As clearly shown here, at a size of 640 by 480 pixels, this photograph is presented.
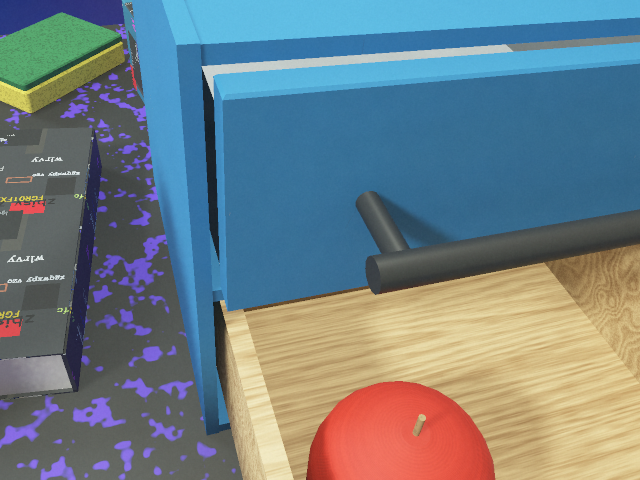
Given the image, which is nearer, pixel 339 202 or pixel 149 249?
pixel 339 202

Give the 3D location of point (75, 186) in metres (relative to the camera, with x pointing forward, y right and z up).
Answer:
(0.348, -0.140, 0.031)

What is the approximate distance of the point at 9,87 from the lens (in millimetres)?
440

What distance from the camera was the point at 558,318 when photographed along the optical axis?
33.8 centimetres

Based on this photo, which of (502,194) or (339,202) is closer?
(339,202)

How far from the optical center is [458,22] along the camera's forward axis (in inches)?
6.84

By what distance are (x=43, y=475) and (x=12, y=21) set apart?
6.730 ft

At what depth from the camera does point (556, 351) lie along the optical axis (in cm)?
32.1

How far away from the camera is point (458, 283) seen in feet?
1.151

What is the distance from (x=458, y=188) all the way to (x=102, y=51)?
38.7 cm

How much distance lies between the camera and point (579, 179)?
8.48 inches

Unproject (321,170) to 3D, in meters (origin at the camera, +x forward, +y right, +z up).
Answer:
(0.175, 0.000, 0.020)

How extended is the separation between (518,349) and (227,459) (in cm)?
15.9

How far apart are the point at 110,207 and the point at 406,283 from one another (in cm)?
27.1

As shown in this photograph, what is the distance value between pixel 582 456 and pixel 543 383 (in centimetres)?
3.9

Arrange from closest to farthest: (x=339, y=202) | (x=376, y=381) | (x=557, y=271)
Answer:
1. (x=339, y=202)
2. (x=376, y=381)
3. (x=557, y=271)

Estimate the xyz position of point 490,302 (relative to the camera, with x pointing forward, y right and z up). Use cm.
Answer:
(34.2, 9.6, -3.5)

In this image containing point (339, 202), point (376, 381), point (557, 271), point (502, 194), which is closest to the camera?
point (339, 202)

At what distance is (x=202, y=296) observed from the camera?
0.699 ft

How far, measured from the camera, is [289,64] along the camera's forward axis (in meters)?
0.331

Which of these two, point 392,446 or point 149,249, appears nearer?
point 392,446

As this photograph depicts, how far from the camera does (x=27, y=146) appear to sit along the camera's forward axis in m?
0.371

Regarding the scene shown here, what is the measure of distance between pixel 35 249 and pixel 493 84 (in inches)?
9.57
